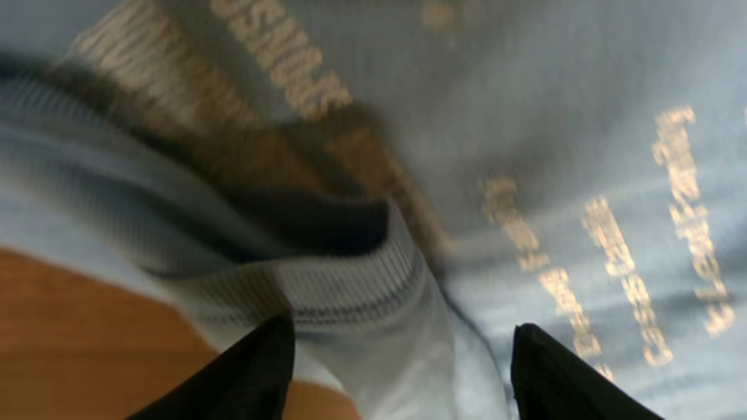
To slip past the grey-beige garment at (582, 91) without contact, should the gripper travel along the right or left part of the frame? left
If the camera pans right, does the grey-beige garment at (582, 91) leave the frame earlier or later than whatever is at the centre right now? later
